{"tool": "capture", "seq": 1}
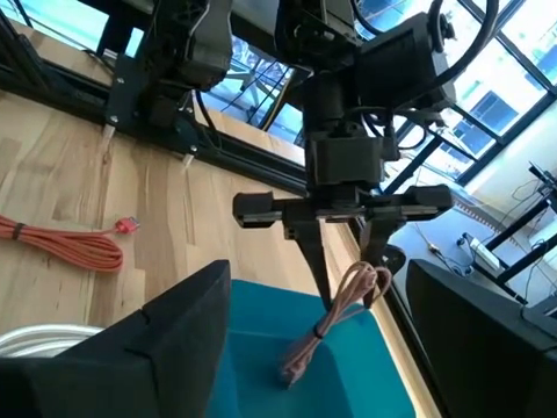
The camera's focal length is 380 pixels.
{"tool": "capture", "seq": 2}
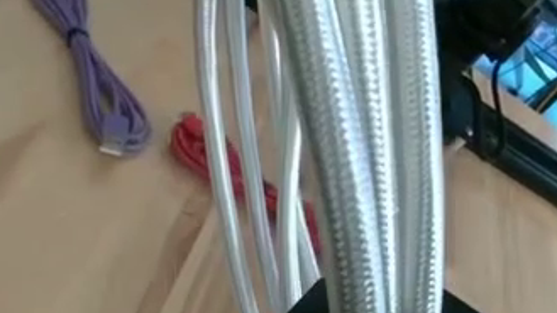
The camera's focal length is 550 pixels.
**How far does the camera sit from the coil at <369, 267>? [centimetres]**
7.0 cm from the camera.

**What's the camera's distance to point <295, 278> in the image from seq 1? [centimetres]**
That's 48.7 cm.

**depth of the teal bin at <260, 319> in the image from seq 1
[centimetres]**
It's roughly 36.7 cm from the lens.

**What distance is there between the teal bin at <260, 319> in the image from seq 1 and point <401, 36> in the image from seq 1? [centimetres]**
My estimate is 27.7 cm.

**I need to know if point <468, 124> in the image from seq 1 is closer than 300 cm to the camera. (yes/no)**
no

